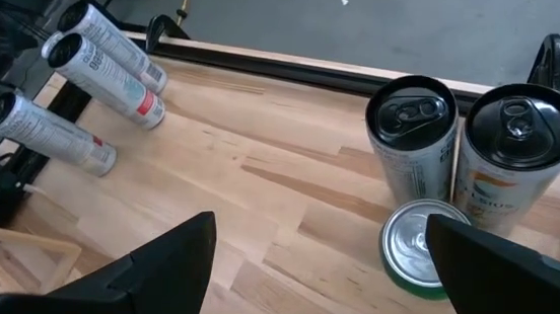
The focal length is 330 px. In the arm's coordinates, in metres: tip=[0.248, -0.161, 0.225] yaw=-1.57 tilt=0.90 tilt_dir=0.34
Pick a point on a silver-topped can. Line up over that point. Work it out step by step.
Silver-topped can: pixel (408, 263)
Spot straight below the gripper: (388, 278)
Error right in the image: about 0.014 m
Error up in the image: about 0.006 m
Image right, in the arm's axes = (cos(yaw), sin(yaw)) = (cos(-1.57), sin(-1.57)) = (0.001, -1.000)
Image up, in the arm's axes = (-sin(yaw), cos(yaw)) = (1.000, 0.001)
Move = error right * image right + error up * image up = 0.014 * (0.001, -1.000) + 0.006 * (1.000, 0.001) = (0.006, -0.014) m
New position = tip + move = (0.248, -0.161) + (0.006, -0.014) = (0.254, -0.175) m
Distance to move = sqrt(0.006^2 + (-0.014)^2) = 0.015 m
Lined up to begin with (within 0.02 m)? 0.015 < 0.02, so yes
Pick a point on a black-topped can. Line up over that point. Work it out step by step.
Black-topped can: pixel (412, 104)
Spot straight below the gripper: (388, 278)
Error right in the image: about 0.033 m
Error up in the image: about 0.097 m
Image right, in the arm's axes = (cos(yaw), sin(yaw)) = (cos(-1.57), sin(-1.57)) = (0.001, -1.000)
Image up, in the arm's axes = (-sin(yaw), cos(yaw)) = (1.000, 0.001)
Move = error right * image right + error up * image up = 0.033 * (0.001, -1.000) + 0.097 * (1.000, 0.001) = (0.097, -0.033) m
New position = tip + move = (0.248, -0.161) + (0.097, -0.033) = (0.345, -0.194) m
Distance to move = sqrt(0.097^2 + (-0.033)^2) = 0.102 m
Lined up to begin with (within 0.02 m)? 0.102 >= 0.02, so no
